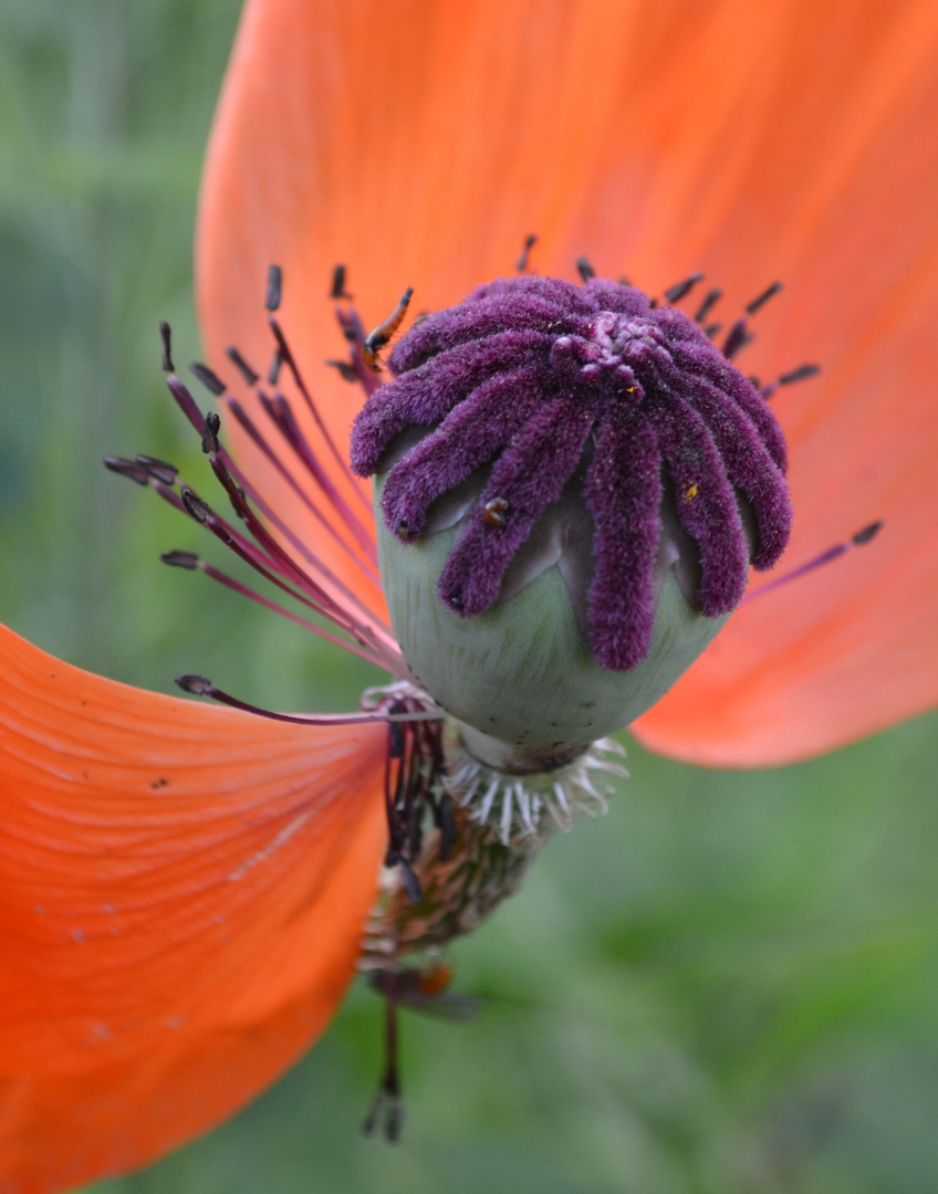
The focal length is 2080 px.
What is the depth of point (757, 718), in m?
0.135
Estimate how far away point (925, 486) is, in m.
0.135
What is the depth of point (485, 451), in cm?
9.8
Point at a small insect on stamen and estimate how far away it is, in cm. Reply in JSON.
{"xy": [385, 332], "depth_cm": 10.7}
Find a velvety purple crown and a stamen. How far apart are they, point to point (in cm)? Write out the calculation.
Velvety purple crown: pixel (566, 419), depth ≈ 9.7 cm
Stamen: pixel (295, 718), depth ≈ 11.3 cm
Offset across the image ≈ 2.0 cm
Depth offset = 11.3 - 9.7 = 1.6 cm
Distance = √(offset across the image² + depth offset²) = √(2.0² + 1.6²) = 2.6 cm
